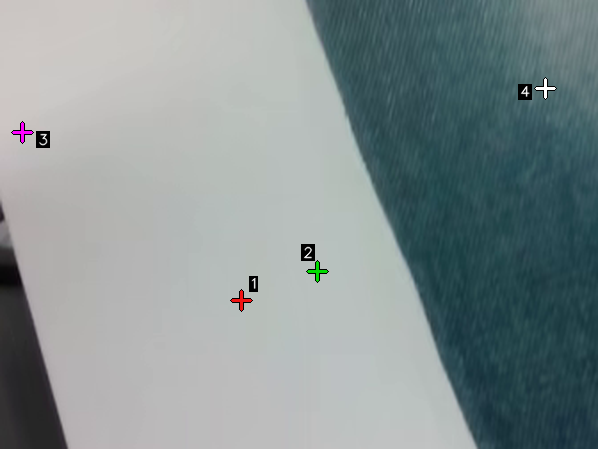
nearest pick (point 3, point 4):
Point 4.
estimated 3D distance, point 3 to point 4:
13 centimeters.
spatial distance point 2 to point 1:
2 centimeters.
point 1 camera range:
24 centimeters.
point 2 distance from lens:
23 centimeters.
